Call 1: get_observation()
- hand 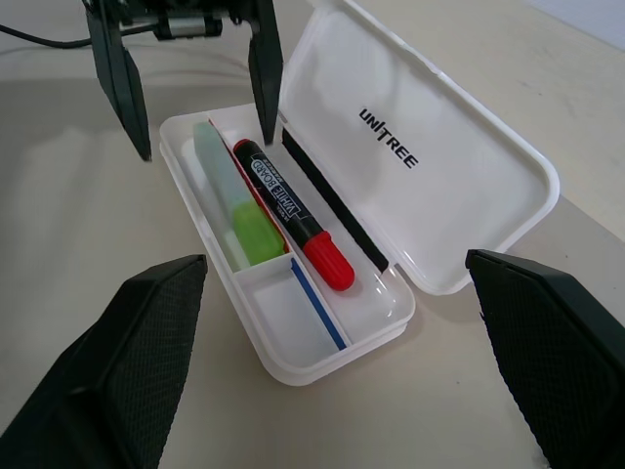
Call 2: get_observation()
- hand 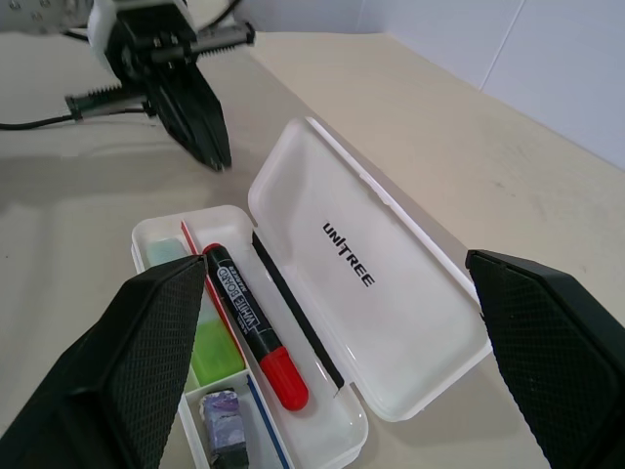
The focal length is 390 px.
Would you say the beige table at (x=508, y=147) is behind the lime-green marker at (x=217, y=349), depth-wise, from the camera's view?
Yes.
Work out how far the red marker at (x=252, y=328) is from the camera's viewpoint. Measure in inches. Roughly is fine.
9 inches.
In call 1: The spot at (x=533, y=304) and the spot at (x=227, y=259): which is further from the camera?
The spot at (x=227, y=259).
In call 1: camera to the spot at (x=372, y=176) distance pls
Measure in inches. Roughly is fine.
9 inches.
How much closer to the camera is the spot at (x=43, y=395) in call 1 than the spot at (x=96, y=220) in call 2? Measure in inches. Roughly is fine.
9 inches.
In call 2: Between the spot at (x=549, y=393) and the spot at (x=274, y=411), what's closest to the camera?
The spot at (x=549, y=393).
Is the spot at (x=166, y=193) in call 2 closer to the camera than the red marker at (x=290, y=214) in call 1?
No.
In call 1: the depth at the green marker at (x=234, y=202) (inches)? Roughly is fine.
8 inches.
